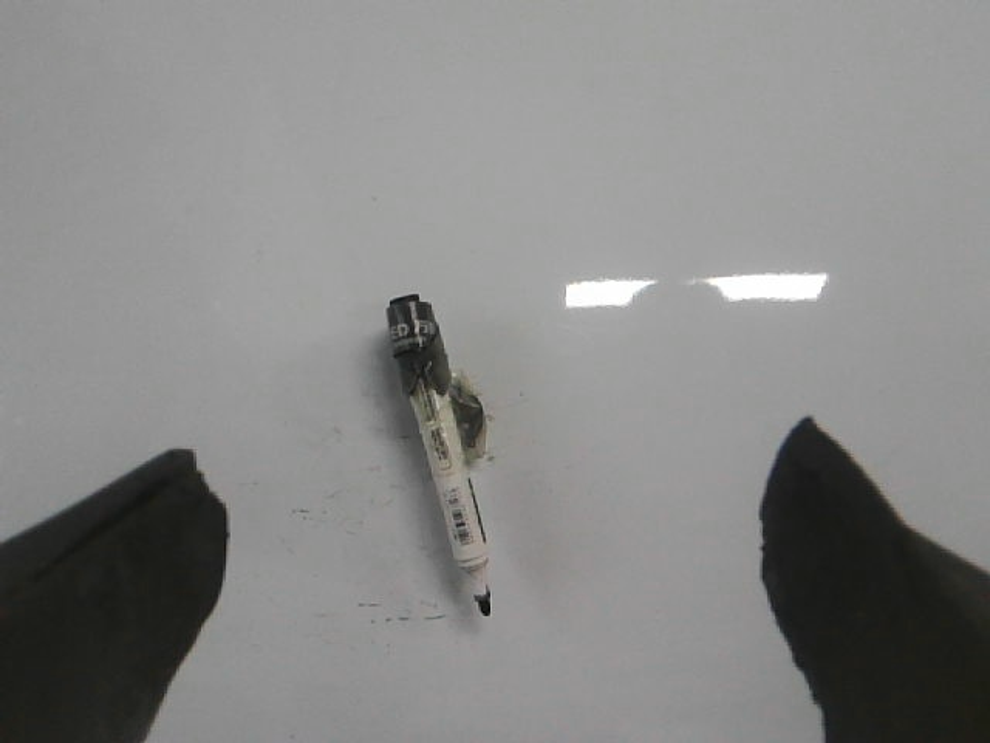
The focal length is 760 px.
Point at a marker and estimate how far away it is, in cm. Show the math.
Pixel: (418, 344)
Endpoints: (405, 296), (484, 614)
Size in the image = sqrt((484 - 405)**2 + (614 - 296)**2) = 328 px
Real size ~ 14.3 cm
Distance = focal length * real size / size in the image = 760 * 14.3 / 328 = 33.1 cm
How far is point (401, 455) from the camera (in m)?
0.338
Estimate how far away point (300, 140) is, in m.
0.336
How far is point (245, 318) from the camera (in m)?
0.336
